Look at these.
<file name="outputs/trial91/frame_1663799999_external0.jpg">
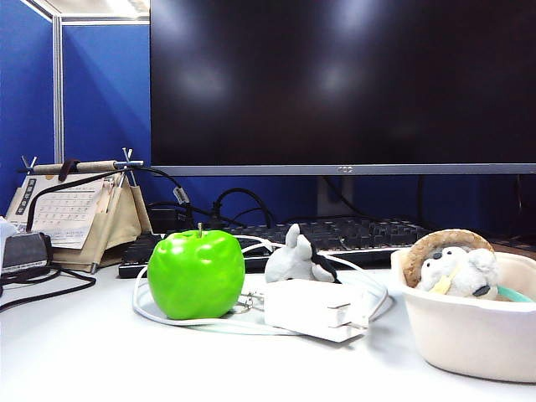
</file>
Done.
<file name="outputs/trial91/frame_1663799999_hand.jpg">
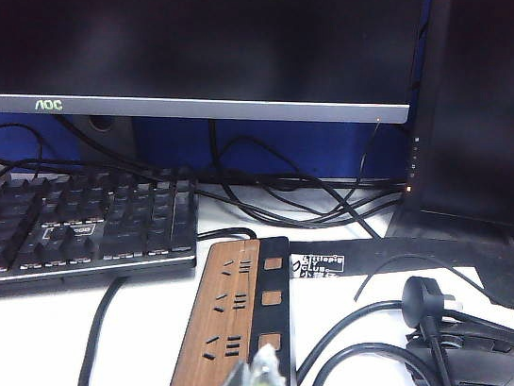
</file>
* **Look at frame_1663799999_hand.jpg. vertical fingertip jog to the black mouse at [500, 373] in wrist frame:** 14.3 cm down
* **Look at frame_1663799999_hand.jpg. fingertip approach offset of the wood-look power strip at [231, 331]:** 12.9 cm
